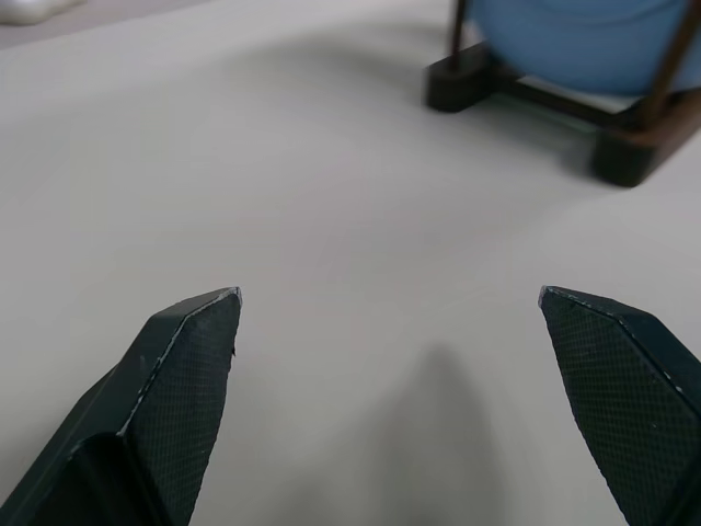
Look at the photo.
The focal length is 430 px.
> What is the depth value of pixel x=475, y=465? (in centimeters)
approximately 10.1 cm
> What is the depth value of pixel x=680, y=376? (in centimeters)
approximately 6.2 cm
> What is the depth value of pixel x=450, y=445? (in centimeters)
approximately 10.5 cm
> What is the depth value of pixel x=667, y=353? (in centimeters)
approximately 6.6 cm
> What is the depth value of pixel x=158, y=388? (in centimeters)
approximately 6.2 cm
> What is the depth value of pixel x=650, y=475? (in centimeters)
approximately 6.5 cm
